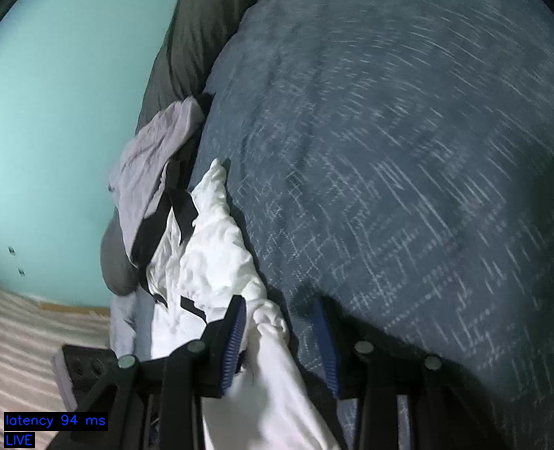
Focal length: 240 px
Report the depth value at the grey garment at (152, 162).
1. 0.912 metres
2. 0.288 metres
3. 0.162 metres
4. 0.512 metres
4. 0.512 metres
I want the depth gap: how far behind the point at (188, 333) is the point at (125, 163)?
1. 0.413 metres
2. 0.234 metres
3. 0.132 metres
1. 0.413 metres
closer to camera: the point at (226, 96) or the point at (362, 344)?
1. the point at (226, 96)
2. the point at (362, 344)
2. the point at (362, 344)
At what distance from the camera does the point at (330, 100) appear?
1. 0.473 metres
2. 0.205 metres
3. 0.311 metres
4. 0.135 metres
4. 0.135 metres
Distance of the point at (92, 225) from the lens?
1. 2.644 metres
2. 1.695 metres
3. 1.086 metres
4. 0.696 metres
3. 1.086 metres
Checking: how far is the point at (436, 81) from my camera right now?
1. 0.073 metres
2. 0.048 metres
1. 0.073 metres
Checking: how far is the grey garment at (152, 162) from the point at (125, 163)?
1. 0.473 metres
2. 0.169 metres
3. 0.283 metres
3. 0.283 metres
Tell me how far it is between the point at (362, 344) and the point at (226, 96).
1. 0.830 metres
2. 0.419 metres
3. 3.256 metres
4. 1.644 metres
2. 0.419 metres
